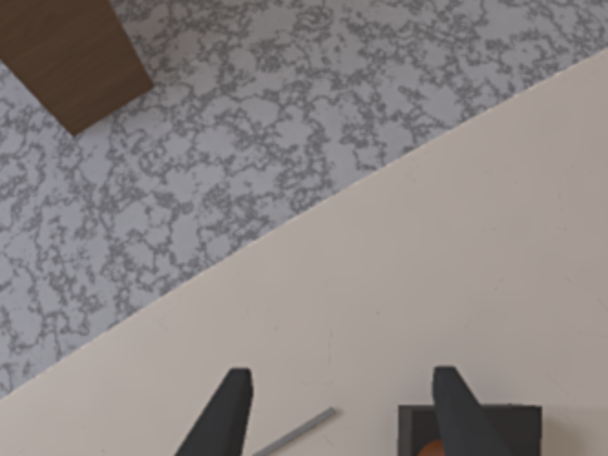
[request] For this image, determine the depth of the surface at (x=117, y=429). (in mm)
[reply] around 292 millimetres
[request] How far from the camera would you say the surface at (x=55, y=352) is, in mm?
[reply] around 1243 millimetres
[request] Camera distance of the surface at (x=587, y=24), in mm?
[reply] around 1471 millimetres
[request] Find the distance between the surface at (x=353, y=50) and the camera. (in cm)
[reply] around 146.4 centimetres
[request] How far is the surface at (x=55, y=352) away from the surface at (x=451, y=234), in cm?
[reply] around 124.6 centimetres
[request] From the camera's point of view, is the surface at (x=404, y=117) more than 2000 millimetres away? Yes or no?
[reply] no
